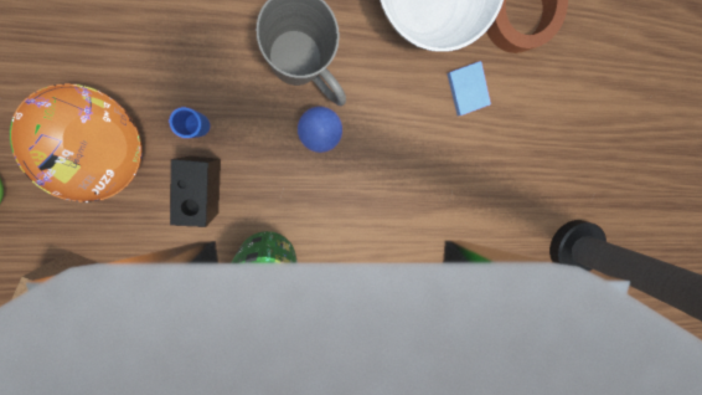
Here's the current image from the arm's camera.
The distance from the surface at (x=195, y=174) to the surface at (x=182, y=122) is 3 inches.
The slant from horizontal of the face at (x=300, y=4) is 85°.
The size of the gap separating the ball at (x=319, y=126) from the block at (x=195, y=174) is 4 inches.
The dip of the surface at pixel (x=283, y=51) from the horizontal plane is 0°.
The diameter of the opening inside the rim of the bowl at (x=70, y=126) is 5 inches.
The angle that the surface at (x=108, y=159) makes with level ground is 0°.
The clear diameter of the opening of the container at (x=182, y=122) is 1 inch.
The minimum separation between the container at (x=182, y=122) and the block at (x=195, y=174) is 1 inch.
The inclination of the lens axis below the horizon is 74°.
